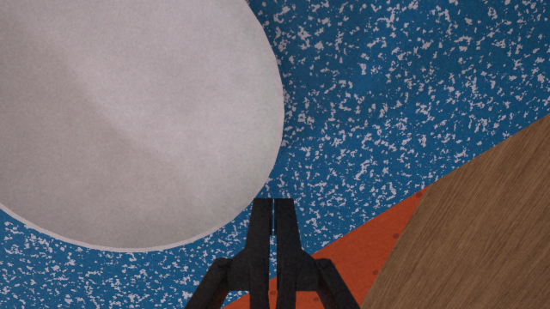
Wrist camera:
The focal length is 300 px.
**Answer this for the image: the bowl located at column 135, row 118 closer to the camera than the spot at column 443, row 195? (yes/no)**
yes

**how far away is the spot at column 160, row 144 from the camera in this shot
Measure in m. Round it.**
Depth: 0.19 metres.

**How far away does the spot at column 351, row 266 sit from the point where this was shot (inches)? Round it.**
Maybe 10 inches.

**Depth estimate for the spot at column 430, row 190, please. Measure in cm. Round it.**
Around 111 centimetres.

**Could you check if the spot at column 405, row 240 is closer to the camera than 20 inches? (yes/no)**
no

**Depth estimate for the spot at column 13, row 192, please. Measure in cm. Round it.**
About 16 centimetres.

